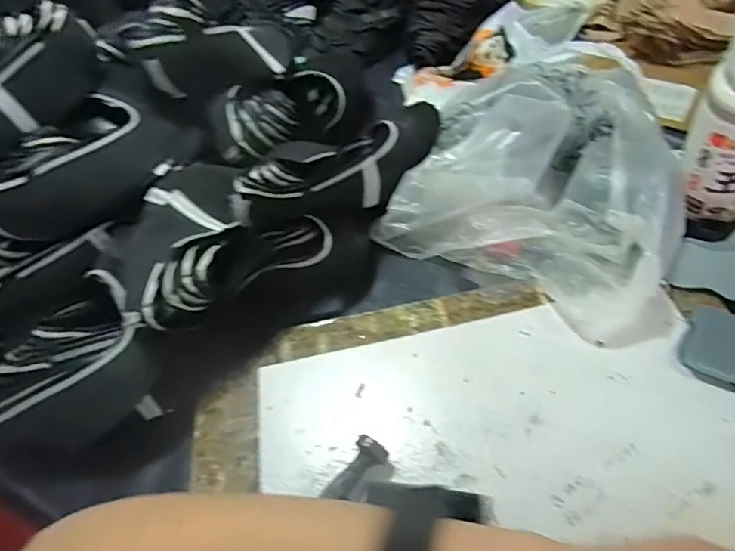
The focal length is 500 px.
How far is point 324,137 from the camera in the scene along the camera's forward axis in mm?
629

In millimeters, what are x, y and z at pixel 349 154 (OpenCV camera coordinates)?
(-15, -120, 509)

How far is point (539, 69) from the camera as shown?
1.941 ft

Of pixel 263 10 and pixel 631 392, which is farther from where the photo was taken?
pixel 263 10

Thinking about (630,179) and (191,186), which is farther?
(191,186)

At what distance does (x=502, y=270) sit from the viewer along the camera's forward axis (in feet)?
1.657

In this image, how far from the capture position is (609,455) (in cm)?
36.1

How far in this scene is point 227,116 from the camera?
1.877ft

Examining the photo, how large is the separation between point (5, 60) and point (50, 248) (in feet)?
0.623

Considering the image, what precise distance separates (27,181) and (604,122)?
570mm

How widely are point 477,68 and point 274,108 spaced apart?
321mm

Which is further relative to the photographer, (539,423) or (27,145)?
(27,145)

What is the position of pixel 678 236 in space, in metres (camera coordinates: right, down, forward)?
(0.307, -0.039, 0.462)

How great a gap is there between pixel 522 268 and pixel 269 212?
0.262 meters

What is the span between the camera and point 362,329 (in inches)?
18.98

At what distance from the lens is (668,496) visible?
1.105 ft

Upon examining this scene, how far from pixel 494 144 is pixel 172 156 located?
0.340 metres

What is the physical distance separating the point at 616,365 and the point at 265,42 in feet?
1.778

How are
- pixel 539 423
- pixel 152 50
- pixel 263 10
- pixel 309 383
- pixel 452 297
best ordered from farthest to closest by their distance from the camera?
pixel 263 10 → pixel 152 50 → pixel 452 297 → pixel 309 383 → pixel 539 423

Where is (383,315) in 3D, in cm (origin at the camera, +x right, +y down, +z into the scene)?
(1.8, 4.0, 48.9)

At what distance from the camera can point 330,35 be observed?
80.8 cm

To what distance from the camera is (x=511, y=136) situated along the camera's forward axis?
0.512 meters

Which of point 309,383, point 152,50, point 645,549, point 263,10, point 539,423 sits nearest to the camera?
point 645,549
